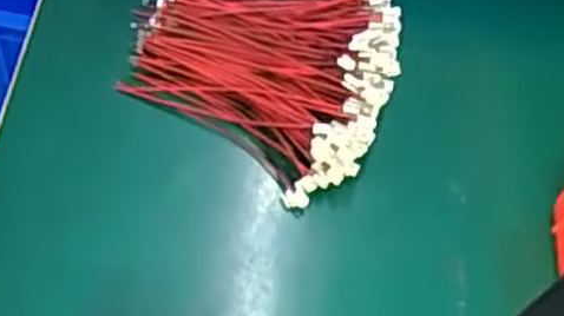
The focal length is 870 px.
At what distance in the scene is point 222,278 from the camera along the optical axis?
44.5 cm

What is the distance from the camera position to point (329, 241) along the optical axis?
45.9 cm

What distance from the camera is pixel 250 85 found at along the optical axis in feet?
1.573

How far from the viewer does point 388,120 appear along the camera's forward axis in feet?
1.617

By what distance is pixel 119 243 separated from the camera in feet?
1.472

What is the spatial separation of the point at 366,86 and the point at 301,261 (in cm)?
9.8

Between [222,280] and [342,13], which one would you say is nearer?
[222,280]

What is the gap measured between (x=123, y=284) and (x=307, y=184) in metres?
0.112

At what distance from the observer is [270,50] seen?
1.592 feet

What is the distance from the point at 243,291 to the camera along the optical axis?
443 mm

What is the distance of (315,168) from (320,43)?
71mm

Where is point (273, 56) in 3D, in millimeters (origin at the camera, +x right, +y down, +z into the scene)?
(-5, -57, 484)

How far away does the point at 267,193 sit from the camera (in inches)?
18.52

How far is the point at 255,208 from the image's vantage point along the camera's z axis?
466mm

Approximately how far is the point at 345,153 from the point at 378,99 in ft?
0.113

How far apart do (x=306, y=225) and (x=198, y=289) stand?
6.7 cm

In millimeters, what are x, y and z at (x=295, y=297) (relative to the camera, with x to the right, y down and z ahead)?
(7, 70, 443)

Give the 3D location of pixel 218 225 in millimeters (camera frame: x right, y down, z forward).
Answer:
(-33, 36, 459)

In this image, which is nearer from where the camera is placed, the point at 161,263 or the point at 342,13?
the point at 161,263

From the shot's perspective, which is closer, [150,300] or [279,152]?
[150,300]

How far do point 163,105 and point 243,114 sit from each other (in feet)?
0.151
